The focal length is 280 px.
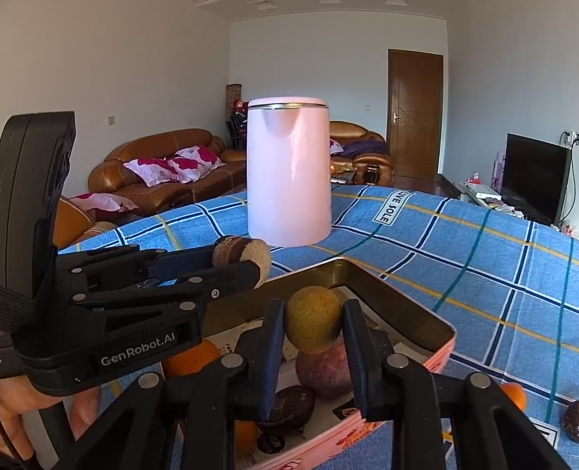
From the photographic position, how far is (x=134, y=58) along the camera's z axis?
2272 millimetres

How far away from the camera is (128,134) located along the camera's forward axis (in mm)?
2504

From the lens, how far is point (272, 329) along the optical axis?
3.74 inches

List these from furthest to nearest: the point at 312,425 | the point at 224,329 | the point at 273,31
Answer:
the point at 273,31
the point at 224,329
the point at 312,425

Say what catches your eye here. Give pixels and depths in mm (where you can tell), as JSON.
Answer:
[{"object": "dark fruit", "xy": [578, 420]}, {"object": "reddish fruit", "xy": [324, 372], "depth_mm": 161}, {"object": "yellow-green round fruit", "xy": [313, 325], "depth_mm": 108}, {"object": "cloth", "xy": [512, 286], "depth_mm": 265}]

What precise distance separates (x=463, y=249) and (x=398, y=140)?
4.117m

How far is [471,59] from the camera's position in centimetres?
226.6

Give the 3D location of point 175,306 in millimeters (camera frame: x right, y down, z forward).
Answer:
(-48, 30, 108)

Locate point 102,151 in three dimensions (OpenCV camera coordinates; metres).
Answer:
(-1.878, -0.820, 2.233)

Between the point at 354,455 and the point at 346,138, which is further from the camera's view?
the point at 346,138

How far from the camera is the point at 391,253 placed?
373 millimetres

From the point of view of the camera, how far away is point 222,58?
3.757 m

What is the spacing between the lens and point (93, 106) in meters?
1.989

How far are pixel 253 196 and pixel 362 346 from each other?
35.0cm

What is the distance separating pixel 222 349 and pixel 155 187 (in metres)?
2.034

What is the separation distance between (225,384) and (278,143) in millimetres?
333

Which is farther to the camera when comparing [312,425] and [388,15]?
[388,15]

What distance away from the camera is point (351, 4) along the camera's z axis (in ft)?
9.692
